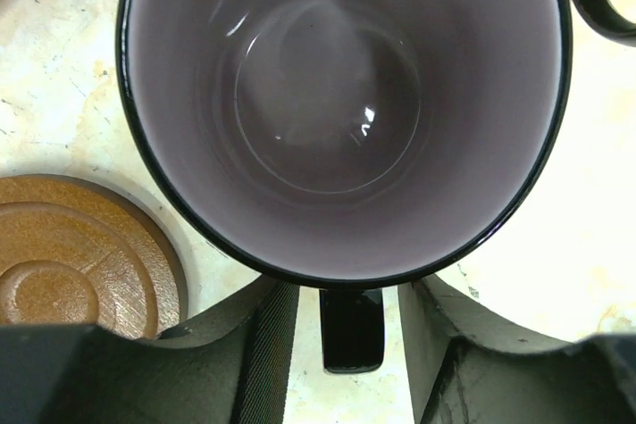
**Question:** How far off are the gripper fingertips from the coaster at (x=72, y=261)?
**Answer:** Estimated at 114 millimetres.

